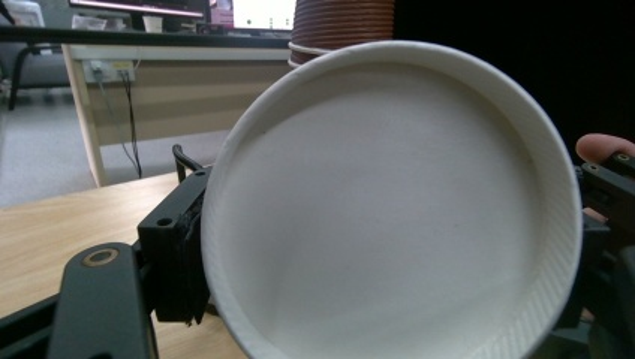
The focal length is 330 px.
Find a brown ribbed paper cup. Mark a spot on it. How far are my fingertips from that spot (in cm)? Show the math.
Where the fingertips would meet: pixel (345, 201), depth ≈ 11.4 cm
Brown ribbed paper cup: pixel (336, 24), depth ≈ 23.5 cm
Ahead = object depth − fingertip depth = 23.5 − 11.4 = 12.1 cm
Right of the fingertips ≈ 0.4 cm
Down from the fingertips ≈ -12.0 cm
Total distance = √(ahead² + right² + down²) = √(12.1² + 0.4² + (-12.0)²) = 17.0 cm
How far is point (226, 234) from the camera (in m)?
0.081
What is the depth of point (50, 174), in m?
1.739
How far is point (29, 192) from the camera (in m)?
1.573
